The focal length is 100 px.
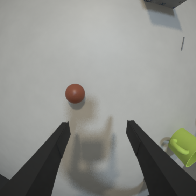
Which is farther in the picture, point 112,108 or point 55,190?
point 55,190

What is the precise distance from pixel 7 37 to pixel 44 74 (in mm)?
133

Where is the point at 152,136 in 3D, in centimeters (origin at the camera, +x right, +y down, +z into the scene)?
(11.9, 8.4, 18.8)

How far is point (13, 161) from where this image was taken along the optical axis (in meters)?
0.20

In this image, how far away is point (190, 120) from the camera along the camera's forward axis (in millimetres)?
188

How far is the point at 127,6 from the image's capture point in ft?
0.41

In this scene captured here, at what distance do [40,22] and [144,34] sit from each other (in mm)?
186

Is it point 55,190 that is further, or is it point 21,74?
point 55,190

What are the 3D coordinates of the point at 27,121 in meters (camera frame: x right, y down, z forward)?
(-0.142, 0.048, 0.168)

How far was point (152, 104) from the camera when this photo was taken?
170 mm

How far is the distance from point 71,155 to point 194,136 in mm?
282

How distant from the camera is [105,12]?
12.8 centimetres

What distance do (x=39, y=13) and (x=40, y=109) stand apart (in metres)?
0.18

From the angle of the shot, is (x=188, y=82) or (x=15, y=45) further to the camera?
(x=188, y=82)

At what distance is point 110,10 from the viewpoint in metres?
0.13

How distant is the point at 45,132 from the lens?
0.17 meters

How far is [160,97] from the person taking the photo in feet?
0.55
